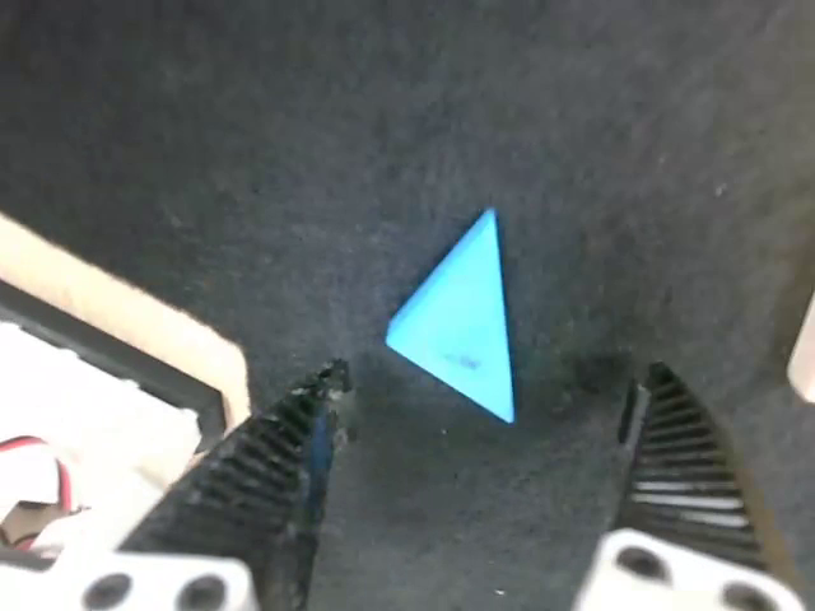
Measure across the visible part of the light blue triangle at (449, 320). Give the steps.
Actual span ~ 2.5 cm
Endpoints: (387, 327), (506, 315)
Span in the image = sqrt((506 - 387)**2 + (327 - 315)**2) = 120 px
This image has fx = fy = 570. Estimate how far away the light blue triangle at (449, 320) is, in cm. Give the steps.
Distance = focal length * actual span / span in the image = 570 * 2.5 / 120 = 11.9 cm
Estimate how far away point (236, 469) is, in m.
0.094
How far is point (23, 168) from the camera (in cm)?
11.6
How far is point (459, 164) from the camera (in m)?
0.107
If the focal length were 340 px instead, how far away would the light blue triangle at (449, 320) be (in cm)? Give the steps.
Distance = focal length * actual span / span in the image = 340 * 2.5 / 120 = 7.1 cm
